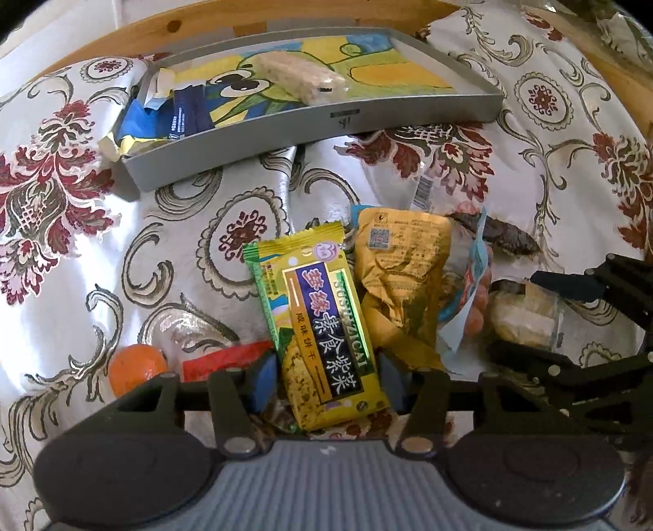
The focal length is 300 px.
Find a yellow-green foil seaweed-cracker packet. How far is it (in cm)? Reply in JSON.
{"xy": [302, 277], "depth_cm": 15.6}
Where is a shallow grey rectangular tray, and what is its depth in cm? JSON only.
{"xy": [477, 100], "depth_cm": 22.2}
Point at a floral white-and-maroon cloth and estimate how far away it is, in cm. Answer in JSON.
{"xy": [103, 266], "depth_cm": 16.8}
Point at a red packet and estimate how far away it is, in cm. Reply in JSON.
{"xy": [241, 356], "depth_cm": 16.0}
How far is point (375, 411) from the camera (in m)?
0.148
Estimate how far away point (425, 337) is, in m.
0.165
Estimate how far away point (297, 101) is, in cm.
25.1
